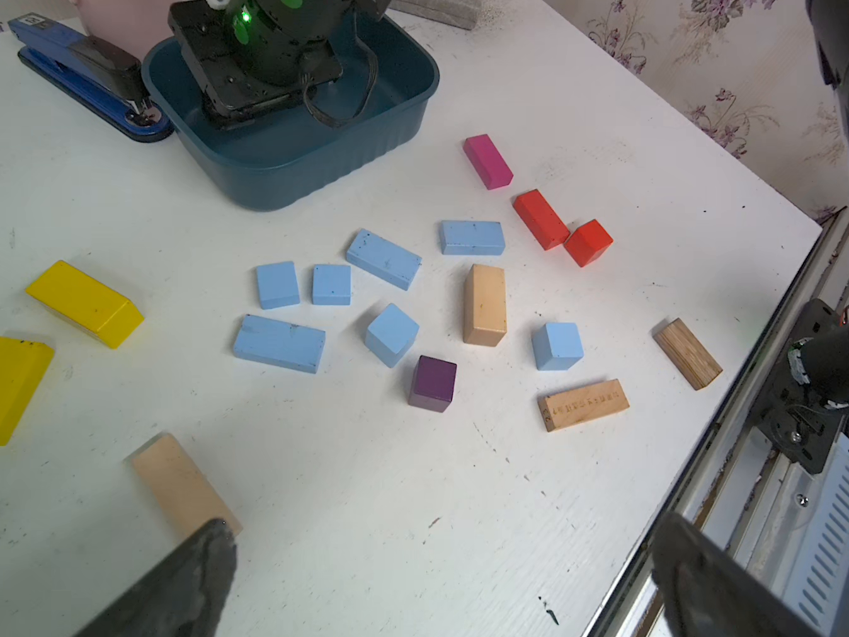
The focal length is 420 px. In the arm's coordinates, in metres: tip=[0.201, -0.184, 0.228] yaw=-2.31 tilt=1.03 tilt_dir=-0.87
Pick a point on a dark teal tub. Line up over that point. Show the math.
Dark teal tub: at (307, 187)
Where the gripper would land: (379, 561)
Gap right in the image ≈ -0.087 m
Gap up in the image ≈ 0.271 m
Image right, in the arm's axes = (cos(yaw), sin(yaw)) = (cos(-2.31), sin(-2.31)) = (-0.674, -0.739)
Image up, in the arm's axes = (-sin(yaw), cos(yaw)) = (0.739, -0.674)
Move = gap right × image right + gap up × image up = -0.087 × (-0.674, -0.739) + 0.271 × (0.739, -0.674) = (0.259, -0.118) m
New position = tip + move = (0.201, -0.184) + (0.259, -0.118) = (0.460, -0.302) m
Distance to move = √(0.259² + (-0.118)²) = 0.285 m
Lined up to begin with (within 0.02 m)? 0.285 ≥ 0.02, so no
